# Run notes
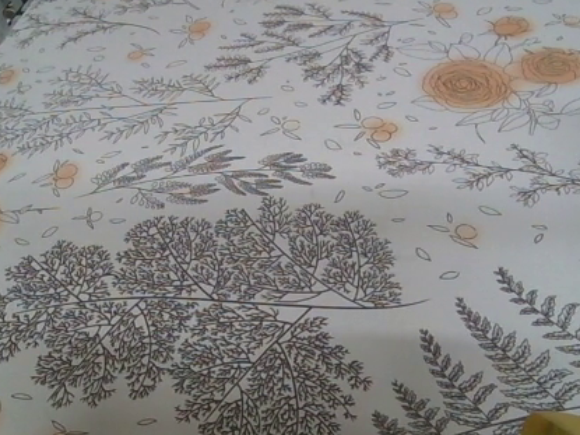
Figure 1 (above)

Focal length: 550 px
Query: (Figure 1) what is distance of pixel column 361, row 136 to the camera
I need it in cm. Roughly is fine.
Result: It's 25 cm away.
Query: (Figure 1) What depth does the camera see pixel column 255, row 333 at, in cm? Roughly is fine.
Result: Roughly 18 cm from the viewpoint.
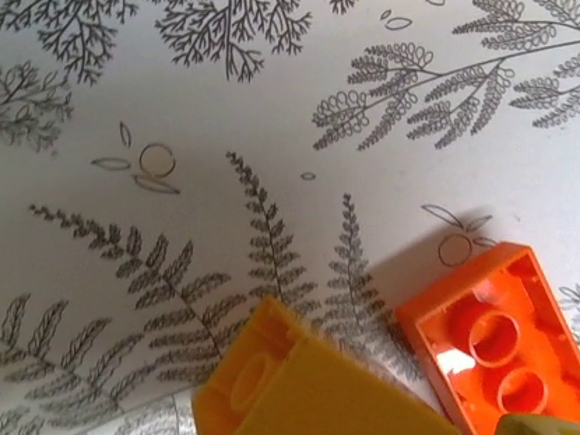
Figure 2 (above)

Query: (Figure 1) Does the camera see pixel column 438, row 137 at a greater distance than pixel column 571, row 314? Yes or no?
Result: Yes.
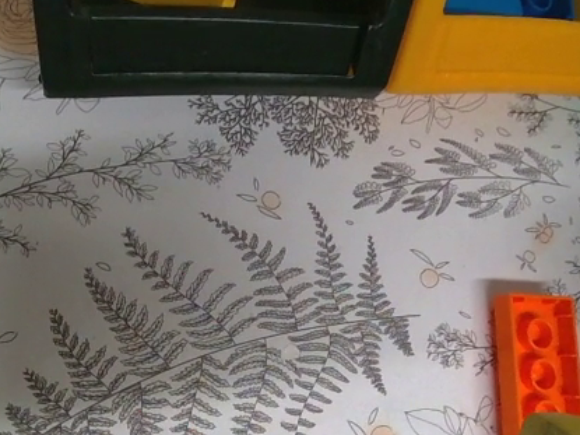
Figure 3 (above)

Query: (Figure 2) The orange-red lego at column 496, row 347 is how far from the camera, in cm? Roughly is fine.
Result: Approximately 13 cm.
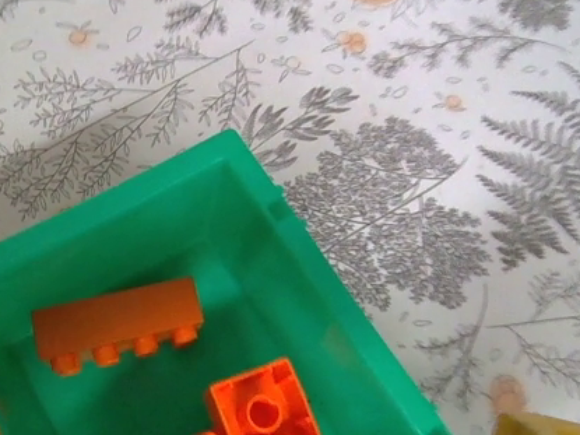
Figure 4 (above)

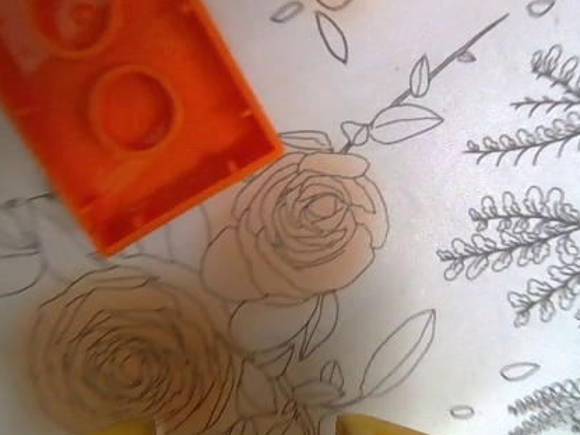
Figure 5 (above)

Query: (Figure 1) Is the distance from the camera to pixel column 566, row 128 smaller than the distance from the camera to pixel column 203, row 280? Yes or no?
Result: No.
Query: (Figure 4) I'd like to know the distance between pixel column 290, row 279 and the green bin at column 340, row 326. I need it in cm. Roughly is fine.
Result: Approximately 3 cm.
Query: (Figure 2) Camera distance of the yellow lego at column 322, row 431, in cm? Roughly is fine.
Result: Around 10 cm.
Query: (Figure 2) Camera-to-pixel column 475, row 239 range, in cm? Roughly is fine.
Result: 14 cm from the camera.
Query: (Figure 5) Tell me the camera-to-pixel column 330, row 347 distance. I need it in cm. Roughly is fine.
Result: Estimated at 10 cm.
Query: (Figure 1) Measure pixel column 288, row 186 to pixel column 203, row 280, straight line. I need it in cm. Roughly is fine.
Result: Around 6 cm.
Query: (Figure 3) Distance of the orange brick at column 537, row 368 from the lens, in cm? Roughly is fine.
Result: 23 cm, roughly.
